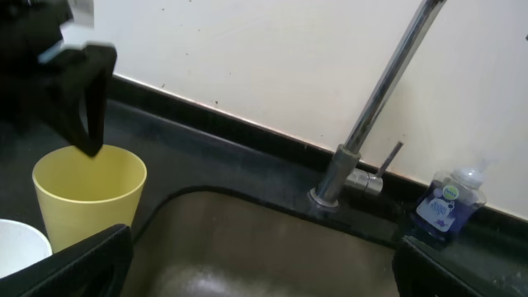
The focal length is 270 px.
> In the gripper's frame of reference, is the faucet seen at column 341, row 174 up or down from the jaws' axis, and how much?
down 147 millimeters
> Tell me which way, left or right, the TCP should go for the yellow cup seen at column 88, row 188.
left
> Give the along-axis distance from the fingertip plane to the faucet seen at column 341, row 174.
roughly 274 millimeters
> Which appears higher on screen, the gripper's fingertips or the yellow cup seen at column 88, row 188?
the yellow cup seen at column 88, row 188
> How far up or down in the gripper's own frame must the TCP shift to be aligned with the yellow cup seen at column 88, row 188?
down 72 millimeters
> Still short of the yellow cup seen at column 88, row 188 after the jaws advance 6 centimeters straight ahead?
yes
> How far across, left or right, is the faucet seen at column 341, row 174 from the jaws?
right 114 millimeters
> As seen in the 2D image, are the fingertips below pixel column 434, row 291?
no
